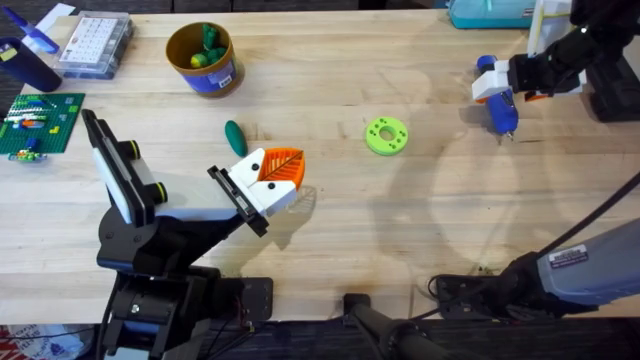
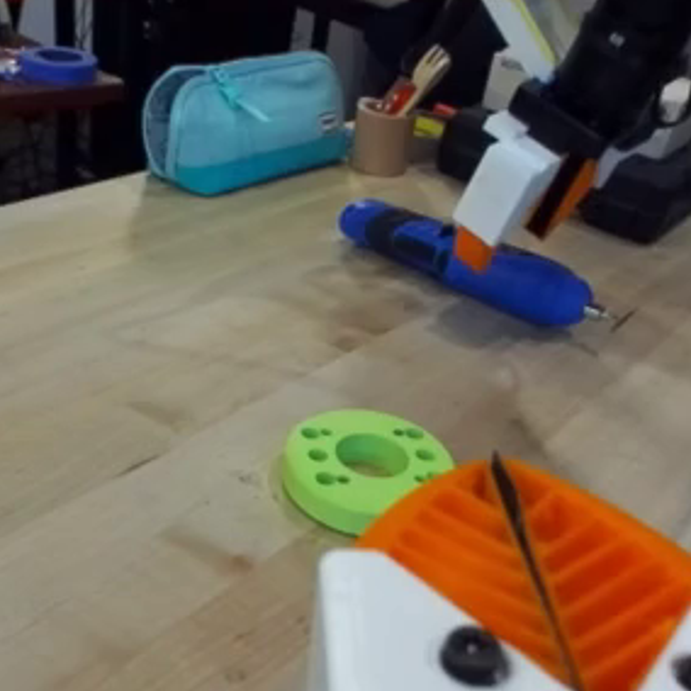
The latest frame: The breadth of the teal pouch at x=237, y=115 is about 10 cm.
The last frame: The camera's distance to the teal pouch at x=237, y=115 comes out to 73 cm.
